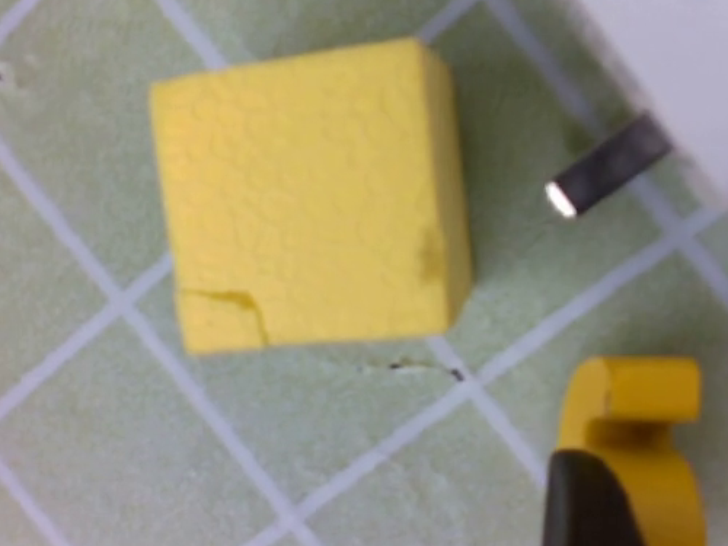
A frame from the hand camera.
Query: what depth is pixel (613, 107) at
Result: Around 131 mm.
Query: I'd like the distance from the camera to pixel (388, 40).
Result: 136 mm.
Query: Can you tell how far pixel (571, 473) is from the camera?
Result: Pixel (571, 473) sits about 104 mm away.
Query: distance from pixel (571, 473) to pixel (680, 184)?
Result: Close to 50 mm.
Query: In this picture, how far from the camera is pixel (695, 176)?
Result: It's 116 mm away.
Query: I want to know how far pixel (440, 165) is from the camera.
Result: It's roughly 109 mm from the lens.
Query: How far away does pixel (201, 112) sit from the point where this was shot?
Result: I'd estimate 108 mm.
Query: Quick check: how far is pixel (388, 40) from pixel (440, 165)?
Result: About 36 mm.
